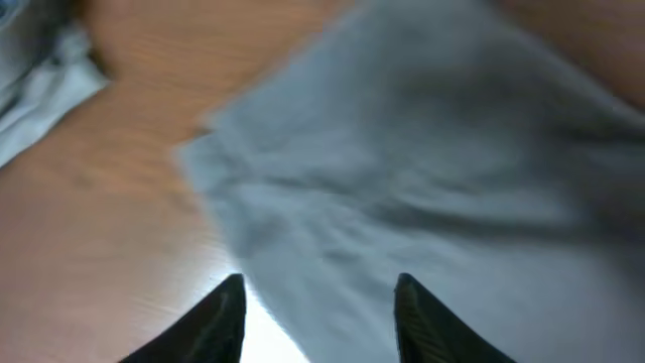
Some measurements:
distance camera the surface at [218, 61]
Tell me briefly.
Answer:
It's 25.8 cm away.
Distance from the surface at [182, 105] to the surface at [160, 49]? Tell me briefly.
Answer:
I'd say 4.9 cm.
How far does the surface at [622, 222] lie from the point of view of this shot? Tell me briefly.
Answer:
I'd estimate 23.0 cm.
For this image, is the surface at [523, 150] less than 20 cm away from the camera?
Answer:
nope
